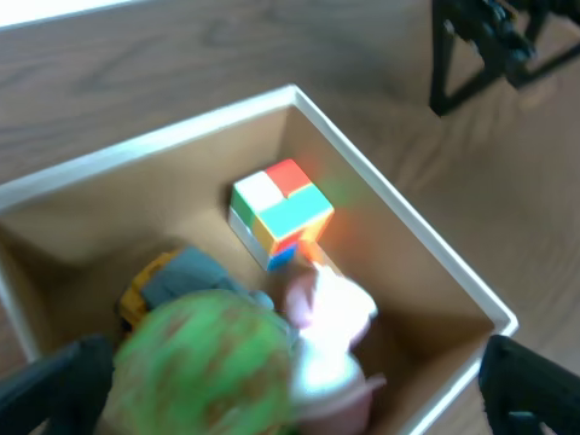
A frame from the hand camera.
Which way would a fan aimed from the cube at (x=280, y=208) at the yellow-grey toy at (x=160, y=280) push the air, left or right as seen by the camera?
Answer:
Left.
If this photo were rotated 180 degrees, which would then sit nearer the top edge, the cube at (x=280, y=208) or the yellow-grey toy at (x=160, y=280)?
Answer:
The yellow-grey toy.
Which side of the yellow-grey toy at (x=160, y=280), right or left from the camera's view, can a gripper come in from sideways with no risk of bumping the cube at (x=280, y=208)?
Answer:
Left.
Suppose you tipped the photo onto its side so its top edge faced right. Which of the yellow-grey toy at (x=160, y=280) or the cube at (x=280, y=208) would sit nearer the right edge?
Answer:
The cube.
